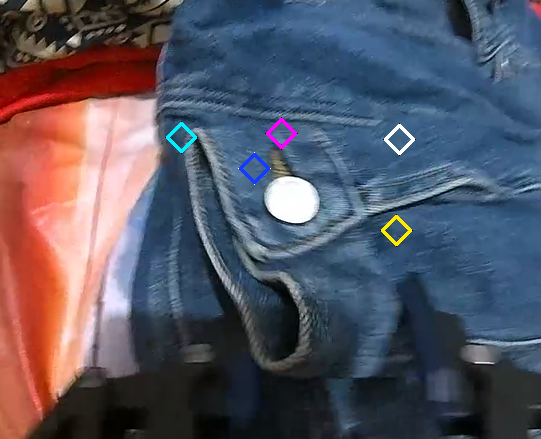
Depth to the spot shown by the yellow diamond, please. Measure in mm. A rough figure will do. Approx. 130 mm
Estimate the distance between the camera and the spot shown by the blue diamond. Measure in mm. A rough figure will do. Approx. 131 mm
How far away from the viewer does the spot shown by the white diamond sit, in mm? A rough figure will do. Approx. 154 mm
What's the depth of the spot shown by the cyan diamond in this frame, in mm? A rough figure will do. Approx. 138 mm
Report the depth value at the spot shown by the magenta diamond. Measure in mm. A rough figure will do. Approx. 143 mm
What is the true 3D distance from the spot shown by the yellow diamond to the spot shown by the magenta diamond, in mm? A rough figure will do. Approx. 58 mm
